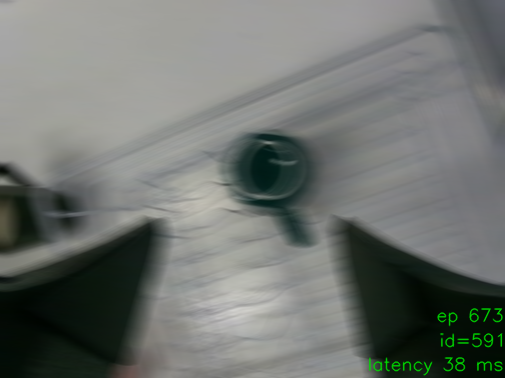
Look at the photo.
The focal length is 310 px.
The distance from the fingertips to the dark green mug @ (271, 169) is 10.1 centimeters.
